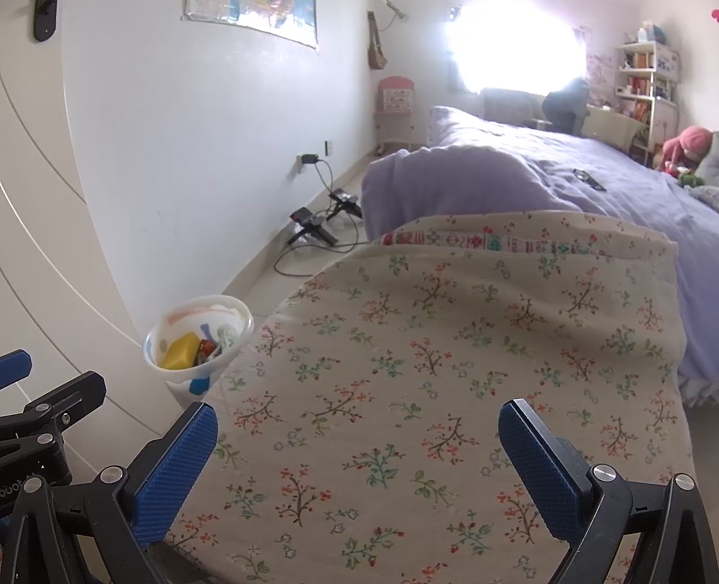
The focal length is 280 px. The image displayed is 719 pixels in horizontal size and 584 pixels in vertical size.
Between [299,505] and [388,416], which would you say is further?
[388,416]

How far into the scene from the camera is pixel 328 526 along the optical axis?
204mm

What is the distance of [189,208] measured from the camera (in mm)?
716

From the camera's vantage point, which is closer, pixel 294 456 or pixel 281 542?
pixel 281 542

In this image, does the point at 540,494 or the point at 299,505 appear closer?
the point at 540,494

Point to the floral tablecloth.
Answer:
(450, 359)

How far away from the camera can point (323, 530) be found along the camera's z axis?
199 mm

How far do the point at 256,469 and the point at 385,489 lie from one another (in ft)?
0.450

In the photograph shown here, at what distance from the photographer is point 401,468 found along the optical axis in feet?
0.832

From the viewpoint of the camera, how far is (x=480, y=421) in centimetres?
29.1

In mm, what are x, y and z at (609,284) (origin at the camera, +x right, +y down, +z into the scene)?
(397, -18, 337)

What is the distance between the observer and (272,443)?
283 millimetres

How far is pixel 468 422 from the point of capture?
29.2 cm

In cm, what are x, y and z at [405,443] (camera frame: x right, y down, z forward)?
(4.9, 16.2, 27.9)

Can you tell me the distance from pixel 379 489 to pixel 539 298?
33.4 centimetres

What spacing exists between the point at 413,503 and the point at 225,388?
0.906 feet

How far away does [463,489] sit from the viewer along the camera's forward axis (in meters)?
0.225

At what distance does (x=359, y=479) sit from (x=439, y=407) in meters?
0.128
